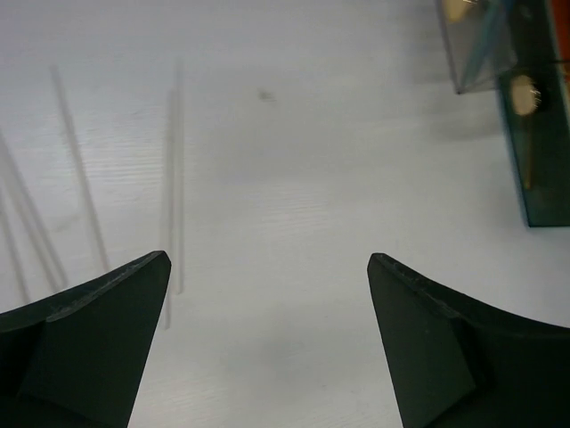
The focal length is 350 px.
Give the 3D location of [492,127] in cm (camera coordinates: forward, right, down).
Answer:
(45.8, 28.1, -12.2)

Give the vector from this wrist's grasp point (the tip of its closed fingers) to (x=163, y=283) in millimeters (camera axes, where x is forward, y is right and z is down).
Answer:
(-4, -44, 10)

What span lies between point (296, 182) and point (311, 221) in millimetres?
45

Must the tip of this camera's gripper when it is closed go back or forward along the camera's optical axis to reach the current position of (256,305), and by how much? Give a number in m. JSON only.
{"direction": "forward", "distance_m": 0.208}

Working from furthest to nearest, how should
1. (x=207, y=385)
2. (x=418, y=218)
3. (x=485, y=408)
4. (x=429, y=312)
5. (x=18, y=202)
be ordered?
(x=418, y=218) → (x=207, y=385) → (x=18, y=202) → (x=429, y=312) → (x=485, y=408)

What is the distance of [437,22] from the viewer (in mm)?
443

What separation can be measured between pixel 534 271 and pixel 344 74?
1.197ft

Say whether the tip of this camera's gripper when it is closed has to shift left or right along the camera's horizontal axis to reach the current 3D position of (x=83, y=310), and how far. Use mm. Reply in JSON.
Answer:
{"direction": "left", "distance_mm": 44}

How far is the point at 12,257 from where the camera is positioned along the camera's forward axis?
299 millimetres

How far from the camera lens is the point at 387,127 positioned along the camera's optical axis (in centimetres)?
41.3

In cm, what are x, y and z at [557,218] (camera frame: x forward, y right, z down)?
(41.8, 33.6, -0.1)

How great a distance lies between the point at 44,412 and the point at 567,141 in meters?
0.510

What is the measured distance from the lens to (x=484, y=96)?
1.500ft

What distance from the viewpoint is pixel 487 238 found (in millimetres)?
446

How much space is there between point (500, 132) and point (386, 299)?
1.464ft

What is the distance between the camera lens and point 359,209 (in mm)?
396

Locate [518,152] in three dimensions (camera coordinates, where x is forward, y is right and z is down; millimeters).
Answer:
(449, 310, -87)

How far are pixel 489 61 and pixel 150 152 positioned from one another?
12.72 inches

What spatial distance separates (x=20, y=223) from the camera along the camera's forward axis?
30.2 cm

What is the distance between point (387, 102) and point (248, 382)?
351 mm

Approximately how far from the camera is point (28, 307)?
8.4 centimetres

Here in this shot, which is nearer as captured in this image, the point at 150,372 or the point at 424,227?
the point at 150,372

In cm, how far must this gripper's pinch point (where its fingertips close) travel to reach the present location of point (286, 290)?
22.5

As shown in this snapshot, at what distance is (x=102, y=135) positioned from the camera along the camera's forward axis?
0.325 m

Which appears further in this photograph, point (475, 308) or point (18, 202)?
point (18, 202)

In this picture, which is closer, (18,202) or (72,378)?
(72,378)

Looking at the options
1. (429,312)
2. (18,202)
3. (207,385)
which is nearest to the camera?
(429,312)
